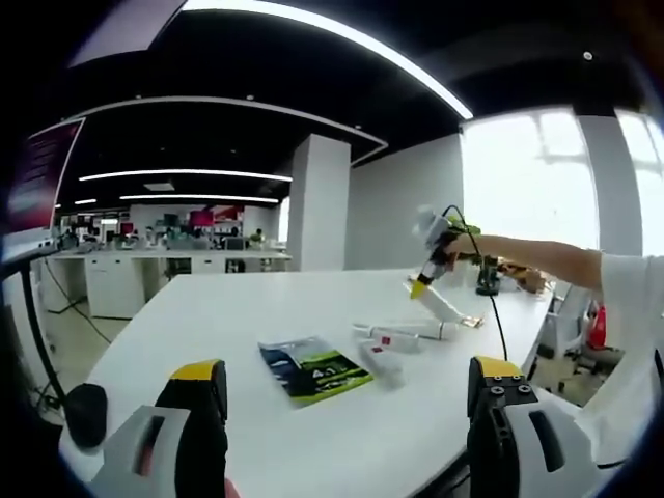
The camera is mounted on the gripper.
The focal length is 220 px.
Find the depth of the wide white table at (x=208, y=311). 0.471 m.
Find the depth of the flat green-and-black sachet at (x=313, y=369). 0.280 m.
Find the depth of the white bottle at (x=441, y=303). 0.438 m.
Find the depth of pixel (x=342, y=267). 3.247 m.
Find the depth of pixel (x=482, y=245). 0.362 m.
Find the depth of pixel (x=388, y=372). 0.285 m.
